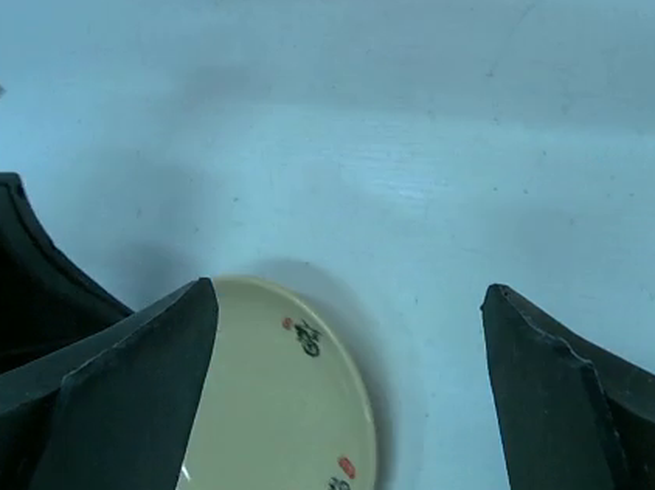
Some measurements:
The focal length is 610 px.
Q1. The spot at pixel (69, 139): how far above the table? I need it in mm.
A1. 0 mm.

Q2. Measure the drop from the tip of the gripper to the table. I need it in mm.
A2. 119 mm.

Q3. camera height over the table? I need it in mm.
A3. 237 mm.

